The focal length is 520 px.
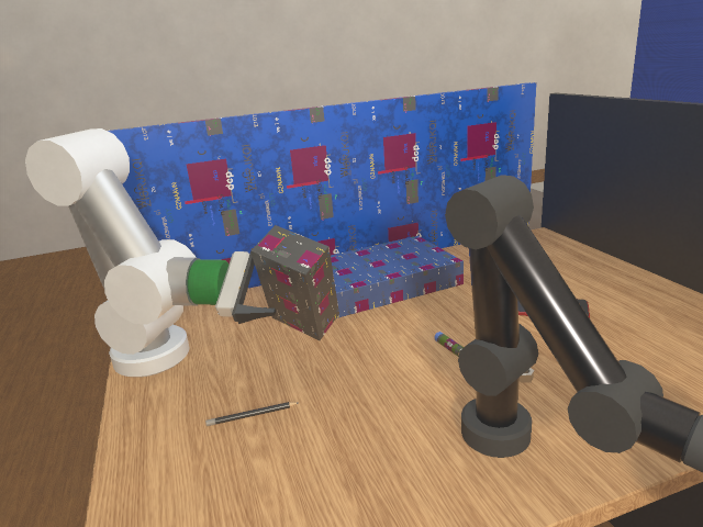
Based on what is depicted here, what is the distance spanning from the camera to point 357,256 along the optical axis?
3.924 feet

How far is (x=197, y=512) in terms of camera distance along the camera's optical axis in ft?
2.05

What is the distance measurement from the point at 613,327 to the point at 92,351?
2.33 m

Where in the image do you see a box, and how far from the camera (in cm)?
(297, 280), 74.2 cm

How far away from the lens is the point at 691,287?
1044 millimetres

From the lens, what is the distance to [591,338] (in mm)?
543

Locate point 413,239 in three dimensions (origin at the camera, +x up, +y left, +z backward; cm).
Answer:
(5.7, -15.1, -126.8)

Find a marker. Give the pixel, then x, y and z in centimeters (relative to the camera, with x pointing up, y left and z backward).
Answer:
[448, 343], at (-13.7, -16.7, -89.8)

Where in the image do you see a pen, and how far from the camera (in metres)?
(249, 413), 0.776 metres

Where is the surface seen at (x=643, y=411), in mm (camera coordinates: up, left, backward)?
(-145, -287, -515)

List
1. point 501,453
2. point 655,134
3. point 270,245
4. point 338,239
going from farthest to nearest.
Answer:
point 338,239, point 655,134, point 270,245, point 501,453

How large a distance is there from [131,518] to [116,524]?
1.6cm

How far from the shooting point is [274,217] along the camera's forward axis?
1.27 metres

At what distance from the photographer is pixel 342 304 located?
1.04m

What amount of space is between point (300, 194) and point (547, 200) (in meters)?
0.67

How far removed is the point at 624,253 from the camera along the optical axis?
118.9cm

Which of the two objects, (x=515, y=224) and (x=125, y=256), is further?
(x=125, y=256)

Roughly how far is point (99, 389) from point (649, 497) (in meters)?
2.13

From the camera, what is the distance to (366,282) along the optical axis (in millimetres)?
1059

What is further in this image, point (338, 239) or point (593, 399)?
point (338, 239)
